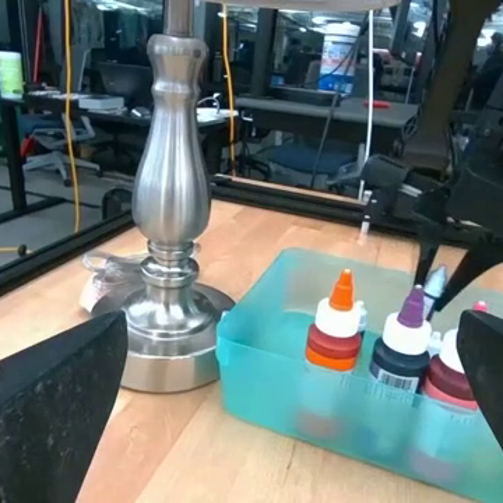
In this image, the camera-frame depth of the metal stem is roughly 0.317 meters.
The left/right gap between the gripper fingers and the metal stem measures 0.068 meters to the left.
